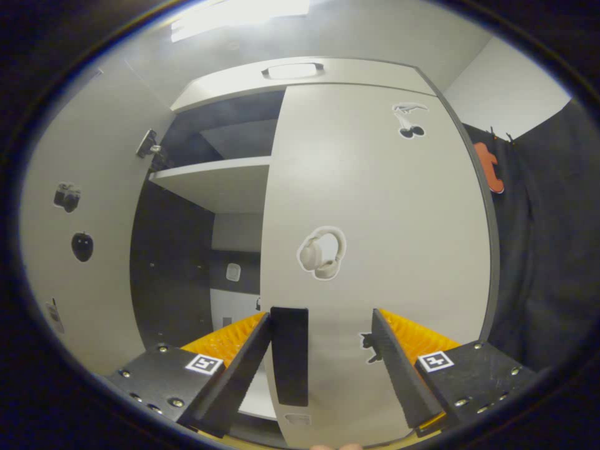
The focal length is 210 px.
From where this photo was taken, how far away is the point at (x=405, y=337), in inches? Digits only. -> 3.5
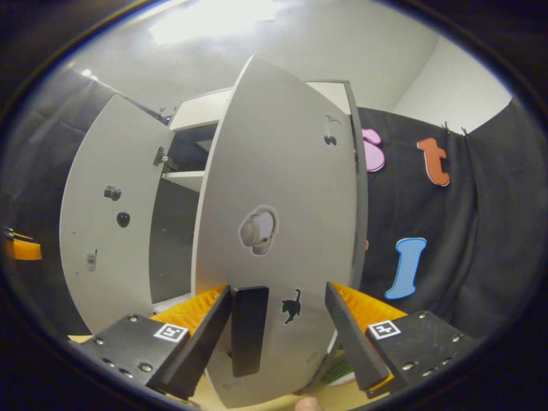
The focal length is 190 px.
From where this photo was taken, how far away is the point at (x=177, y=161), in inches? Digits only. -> 19.2
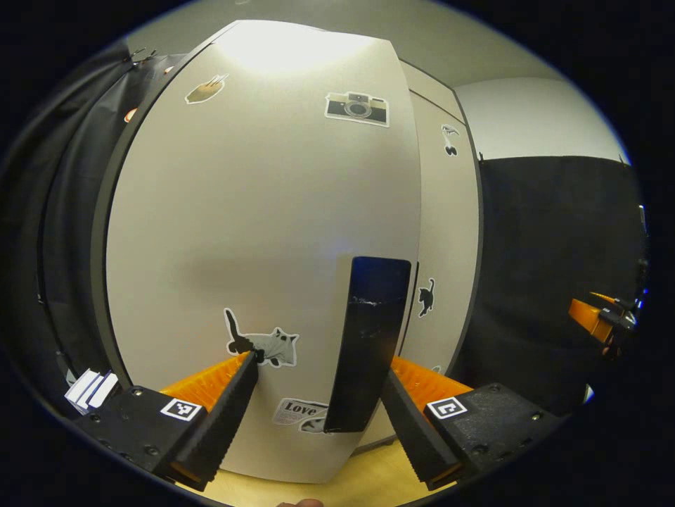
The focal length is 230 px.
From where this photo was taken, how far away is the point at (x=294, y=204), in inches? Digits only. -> 4.8
